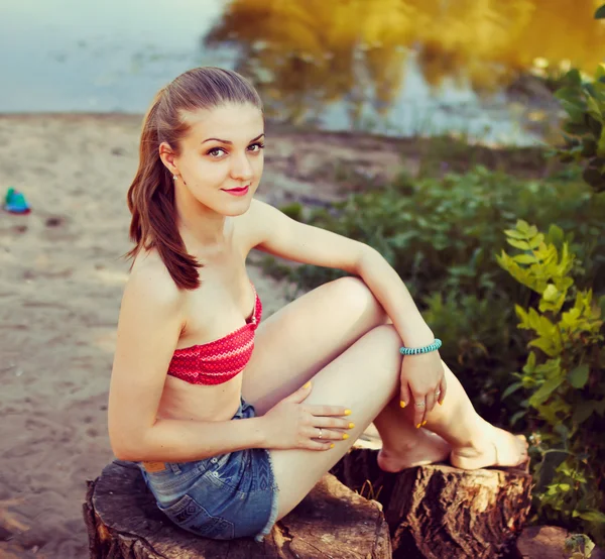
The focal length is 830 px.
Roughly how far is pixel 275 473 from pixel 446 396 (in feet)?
1.86

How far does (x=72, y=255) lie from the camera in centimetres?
484

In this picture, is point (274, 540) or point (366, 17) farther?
point (366, 17)

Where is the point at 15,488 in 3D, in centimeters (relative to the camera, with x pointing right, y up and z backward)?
(-100, -73, -287)

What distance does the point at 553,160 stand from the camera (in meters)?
6.89

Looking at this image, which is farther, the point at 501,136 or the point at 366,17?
the point at 366,17

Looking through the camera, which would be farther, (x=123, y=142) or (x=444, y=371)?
(x=123, y=142)

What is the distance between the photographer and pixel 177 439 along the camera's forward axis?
1.98m

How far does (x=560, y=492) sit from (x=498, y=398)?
776mm

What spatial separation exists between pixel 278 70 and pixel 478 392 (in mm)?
6265

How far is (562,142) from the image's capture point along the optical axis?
7312mm

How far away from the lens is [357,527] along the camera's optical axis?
2180 mm

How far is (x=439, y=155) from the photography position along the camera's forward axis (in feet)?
22.7

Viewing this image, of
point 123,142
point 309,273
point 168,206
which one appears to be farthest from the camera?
point 123,142

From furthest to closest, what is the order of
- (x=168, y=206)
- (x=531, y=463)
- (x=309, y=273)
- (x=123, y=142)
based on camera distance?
(x=123, y=142)
(x=309, y=273)
(x=531, y=463)
(x=168, y=206)

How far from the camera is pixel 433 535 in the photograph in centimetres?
257

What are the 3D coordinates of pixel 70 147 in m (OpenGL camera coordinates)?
(-1.82, 1.03, -6.49)

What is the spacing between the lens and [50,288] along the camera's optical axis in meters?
4.43

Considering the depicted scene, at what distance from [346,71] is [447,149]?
9.00 ft

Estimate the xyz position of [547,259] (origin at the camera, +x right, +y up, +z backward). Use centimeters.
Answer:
(81, 7, -274)

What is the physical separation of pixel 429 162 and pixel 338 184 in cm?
82

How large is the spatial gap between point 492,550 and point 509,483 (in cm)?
23

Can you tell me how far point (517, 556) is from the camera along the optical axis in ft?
8.27
